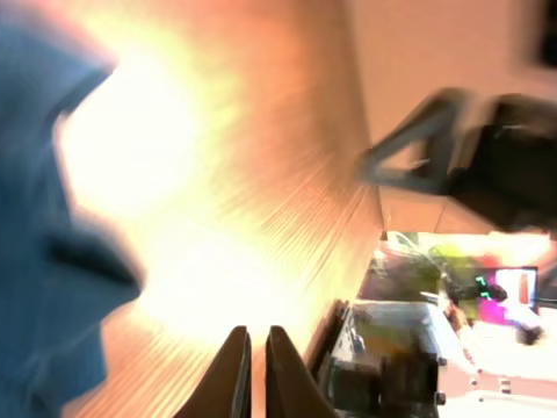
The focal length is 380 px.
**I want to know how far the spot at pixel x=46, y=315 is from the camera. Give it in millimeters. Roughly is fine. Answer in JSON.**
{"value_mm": 205}

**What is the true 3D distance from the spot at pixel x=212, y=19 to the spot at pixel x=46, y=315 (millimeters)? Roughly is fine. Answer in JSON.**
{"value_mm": 293}

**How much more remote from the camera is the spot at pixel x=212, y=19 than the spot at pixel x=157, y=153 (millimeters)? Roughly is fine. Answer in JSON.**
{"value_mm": 72}

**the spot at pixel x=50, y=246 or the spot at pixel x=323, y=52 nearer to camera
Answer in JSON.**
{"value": "spot at pixel x=50, y=246"}

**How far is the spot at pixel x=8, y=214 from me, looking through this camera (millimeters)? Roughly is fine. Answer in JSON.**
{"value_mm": 190}

